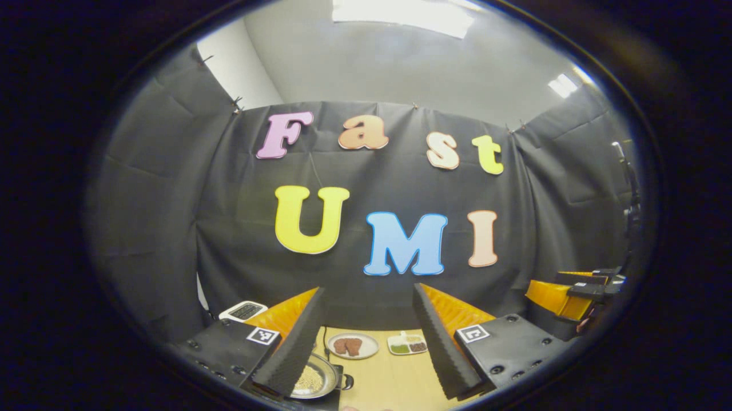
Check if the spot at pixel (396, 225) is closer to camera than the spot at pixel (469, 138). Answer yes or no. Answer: yes
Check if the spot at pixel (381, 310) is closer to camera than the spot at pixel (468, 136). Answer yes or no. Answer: yes
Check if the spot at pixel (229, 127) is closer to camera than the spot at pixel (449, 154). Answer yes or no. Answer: no
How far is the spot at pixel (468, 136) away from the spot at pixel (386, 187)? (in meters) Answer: about 0.575 m
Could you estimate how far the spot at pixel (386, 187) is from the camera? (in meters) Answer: about 0.720 m
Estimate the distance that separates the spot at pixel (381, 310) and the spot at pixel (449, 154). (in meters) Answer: about 0.830 m
